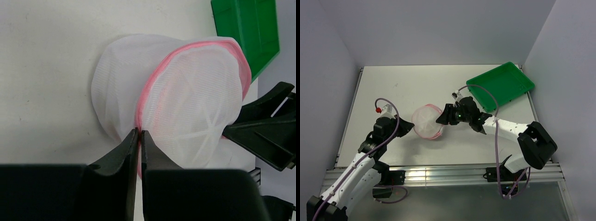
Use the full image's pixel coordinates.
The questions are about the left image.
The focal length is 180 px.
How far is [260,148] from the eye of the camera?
0.22 metres

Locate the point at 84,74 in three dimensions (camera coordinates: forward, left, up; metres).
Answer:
(0.236, 0.082, 0.048)

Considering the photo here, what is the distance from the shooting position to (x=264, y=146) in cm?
21.5

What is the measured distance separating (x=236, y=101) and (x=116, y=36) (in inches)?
7.41

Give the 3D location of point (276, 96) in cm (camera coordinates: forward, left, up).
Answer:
(24.8, -17.9, 2.1)

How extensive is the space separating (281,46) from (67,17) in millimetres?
781

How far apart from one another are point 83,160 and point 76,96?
84mm

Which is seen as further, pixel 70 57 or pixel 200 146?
pixel 70 57

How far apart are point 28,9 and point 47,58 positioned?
2.05 inches

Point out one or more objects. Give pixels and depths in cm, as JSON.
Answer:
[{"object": "green plastic tray", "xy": [250, 27], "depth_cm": 63.4}]

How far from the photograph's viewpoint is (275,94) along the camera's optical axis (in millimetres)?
250

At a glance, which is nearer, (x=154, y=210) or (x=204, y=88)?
(x=154, y=210)

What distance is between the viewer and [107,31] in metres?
0.26

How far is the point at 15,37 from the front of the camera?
185 millimetres

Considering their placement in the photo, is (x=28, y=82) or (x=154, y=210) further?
(x=28, y=82)

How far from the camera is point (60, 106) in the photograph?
21.7cm

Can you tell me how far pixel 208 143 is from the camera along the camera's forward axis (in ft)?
0.67

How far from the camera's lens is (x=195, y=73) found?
0.17 meters
